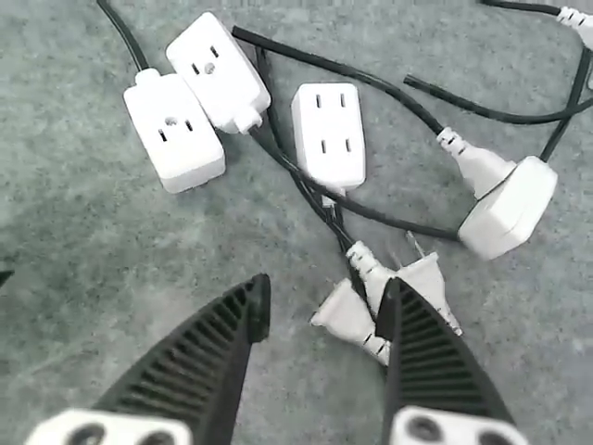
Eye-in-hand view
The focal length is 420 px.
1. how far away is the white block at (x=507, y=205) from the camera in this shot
Roughly 7.6 in.
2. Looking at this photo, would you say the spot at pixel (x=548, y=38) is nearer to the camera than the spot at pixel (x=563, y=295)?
no
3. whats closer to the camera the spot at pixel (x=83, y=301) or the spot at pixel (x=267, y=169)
It's the spot at pixel (x=83, y=301).
